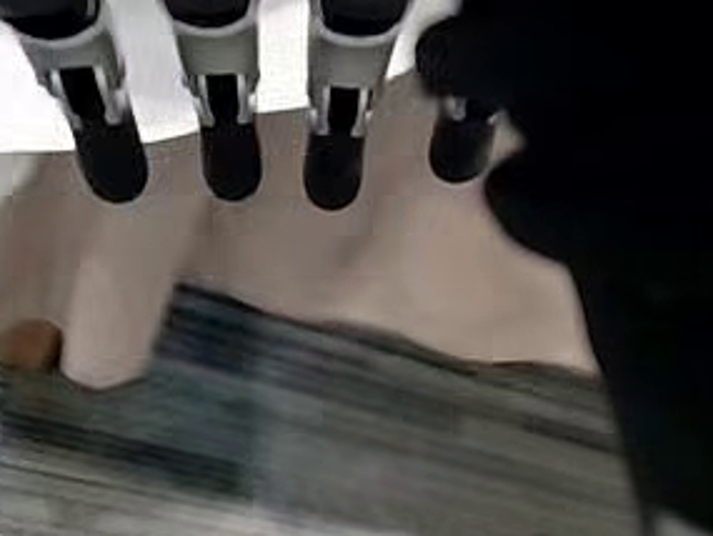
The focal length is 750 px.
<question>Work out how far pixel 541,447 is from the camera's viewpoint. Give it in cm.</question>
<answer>75.5 cm.</answer>
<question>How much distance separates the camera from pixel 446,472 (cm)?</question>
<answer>70.3 cm.</answer>
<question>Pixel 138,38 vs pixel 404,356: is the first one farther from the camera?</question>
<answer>No.</answer>
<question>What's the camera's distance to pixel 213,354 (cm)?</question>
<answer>63.7 cm.</answer>
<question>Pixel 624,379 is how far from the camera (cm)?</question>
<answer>7.3 cm.</answer>
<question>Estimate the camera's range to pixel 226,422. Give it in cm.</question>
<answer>62.5 cm.</answer>
